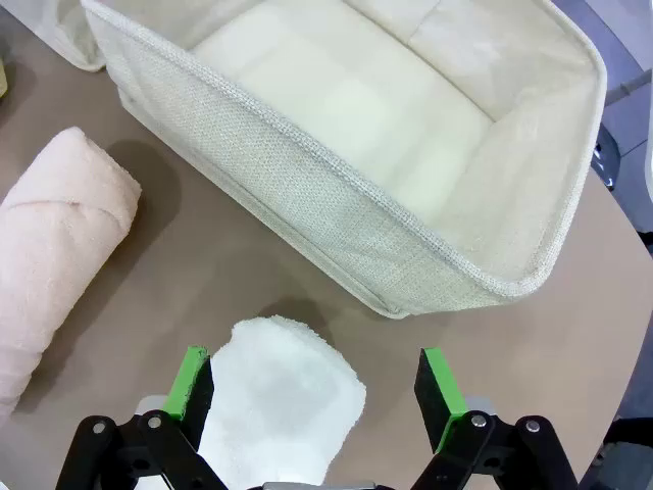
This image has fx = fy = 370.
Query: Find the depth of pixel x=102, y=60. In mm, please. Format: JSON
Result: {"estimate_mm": 224}
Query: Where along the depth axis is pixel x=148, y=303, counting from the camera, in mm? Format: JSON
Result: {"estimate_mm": 226}
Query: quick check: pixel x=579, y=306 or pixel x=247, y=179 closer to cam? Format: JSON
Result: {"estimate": "pixel x=247, y=179"}
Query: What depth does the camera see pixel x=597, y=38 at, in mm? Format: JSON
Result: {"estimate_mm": 1459}
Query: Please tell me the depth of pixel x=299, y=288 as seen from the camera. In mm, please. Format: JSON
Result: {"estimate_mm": 247}
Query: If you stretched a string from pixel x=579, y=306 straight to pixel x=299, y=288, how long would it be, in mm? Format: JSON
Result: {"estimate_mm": 269}
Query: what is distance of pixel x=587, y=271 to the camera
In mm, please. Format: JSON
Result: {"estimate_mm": 306}
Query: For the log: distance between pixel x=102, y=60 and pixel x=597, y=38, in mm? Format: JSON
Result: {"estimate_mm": 2388}
